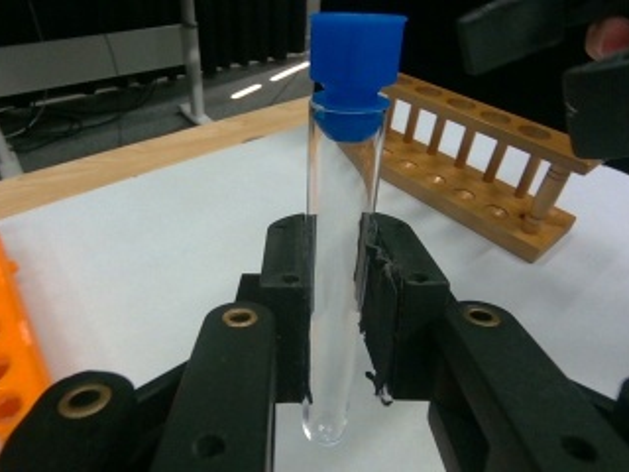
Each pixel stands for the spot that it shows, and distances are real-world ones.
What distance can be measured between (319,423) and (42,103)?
2.171 m

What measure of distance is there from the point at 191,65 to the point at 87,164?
1431 mm

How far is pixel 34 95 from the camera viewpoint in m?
1.781

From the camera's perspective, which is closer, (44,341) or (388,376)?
(388,376)

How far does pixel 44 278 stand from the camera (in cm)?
27.6

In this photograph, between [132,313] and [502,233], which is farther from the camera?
[502,233]

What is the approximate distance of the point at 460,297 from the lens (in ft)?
0.966

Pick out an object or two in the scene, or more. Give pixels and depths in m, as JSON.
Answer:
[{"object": "capped test tube", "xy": [337, 244], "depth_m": 0.078}]

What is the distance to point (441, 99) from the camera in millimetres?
345

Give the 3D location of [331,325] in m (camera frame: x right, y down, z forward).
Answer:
(0.003, 0.019, 0.089)

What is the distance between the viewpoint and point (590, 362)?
26.3 centimetres

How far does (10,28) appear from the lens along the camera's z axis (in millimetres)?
1490

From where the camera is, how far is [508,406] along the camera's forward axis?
53 mm

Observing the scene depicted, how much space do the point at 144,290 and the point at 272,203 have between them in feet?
0.431

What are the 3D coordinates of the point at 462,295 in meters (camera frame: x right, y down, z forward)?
(0.101, 0.041, 0.296)

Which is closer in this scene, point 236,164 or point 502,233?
point 502,233

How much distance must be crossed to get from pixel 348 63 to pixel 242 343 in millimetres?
44

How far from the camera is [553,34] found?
18.4 centimetres
